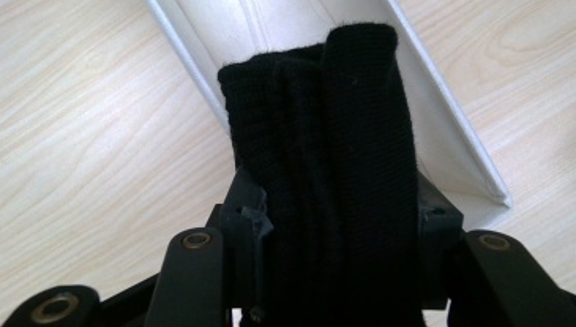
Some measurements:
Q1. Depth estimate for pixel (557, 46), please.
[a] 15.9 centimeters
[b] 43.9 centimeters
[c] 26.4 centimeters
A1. [c] 26.4 centimeters

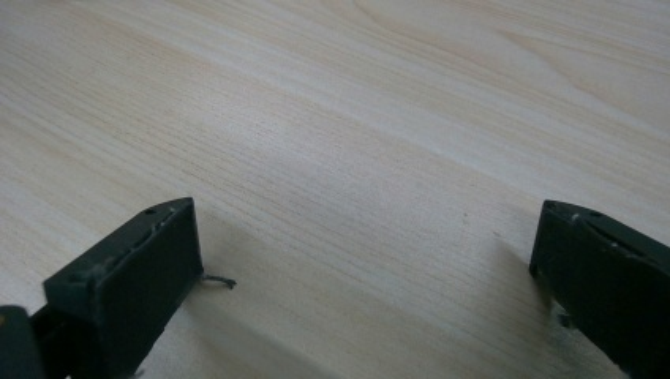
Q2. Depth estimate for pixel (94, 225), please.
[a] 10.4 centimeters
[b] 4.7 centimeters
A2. [a] 10.4 centimeters

